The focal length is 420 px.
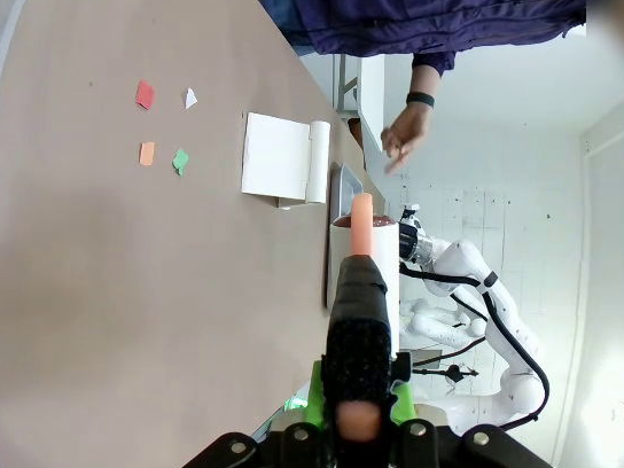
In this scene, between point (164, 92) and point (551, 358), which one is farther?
point (551, 358)

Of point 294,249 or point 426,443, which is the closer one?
point 426,443

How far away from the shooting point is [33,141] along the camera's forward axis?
0.214 metres

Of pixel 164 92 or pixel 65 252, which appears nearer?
pixel 65 252

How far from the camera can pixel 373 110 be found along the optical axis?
1562 mm

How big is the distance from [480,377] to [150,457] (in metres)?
3.934

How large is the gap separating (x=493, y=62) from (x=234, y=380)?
10.150ft

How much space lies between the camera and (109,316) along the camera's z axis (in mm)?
289

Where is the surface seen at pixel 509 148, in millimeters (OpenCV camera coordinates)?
(1937, -855, 3730)

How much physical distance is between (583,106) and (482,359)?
99.12 inches

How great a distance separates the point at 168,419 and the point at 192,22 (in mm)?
388

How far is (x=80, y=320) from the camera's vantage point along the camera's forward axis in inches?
10.20

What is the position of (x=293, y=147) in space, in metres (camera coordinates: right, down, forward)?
(-0.025, -0.112, 0.531)

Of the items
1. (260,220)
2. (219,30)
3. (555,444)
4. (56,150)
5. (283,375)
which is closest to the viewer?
(56,150)

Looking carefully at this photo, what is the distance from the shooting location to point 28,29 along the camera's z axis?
0.192 metres

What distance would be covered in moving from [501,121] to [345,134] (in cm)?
326.6

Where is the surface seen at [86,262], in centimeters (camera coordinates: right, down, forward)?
(-16.0, 1.9, 26.7)

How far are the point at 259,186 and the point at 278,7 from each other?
45.6 centimetres

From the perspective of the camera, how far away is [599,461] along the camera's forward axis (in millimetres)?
2408

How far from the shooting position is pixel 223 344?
472 millimetres

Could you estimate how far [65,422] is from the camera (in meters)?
0.235

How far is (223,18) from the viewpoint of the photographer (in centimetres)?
42.3

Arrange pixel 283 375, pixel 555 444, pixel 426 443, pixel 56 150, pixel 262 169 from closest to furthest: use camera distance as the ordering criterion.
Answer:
pixel 426 443 < pixel 56 150 < pixel 262 169 < pixel 283 375 < pixel 555 444
